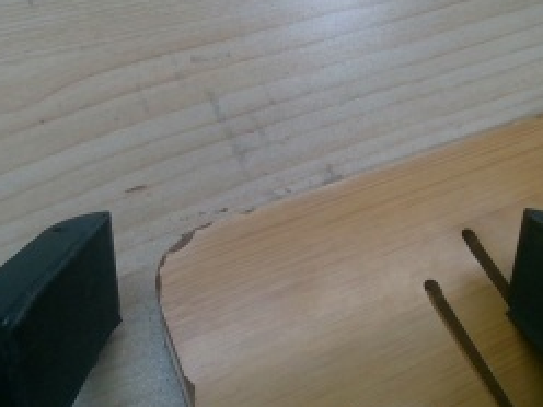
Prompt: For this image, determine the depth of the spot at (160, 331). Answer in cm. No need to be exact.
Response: 10

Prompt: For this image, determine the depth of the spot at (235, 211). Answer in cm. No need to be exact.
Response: 12

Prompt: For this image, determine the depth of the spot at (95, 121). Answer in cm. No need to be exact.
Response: 13

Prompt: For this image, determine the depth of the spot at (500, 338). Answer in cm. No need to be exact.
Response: 9

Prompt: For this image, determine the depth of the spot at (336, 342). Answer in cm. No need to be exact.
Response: 9

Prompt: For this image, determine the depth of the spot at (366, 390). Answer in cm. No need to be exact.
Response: 8

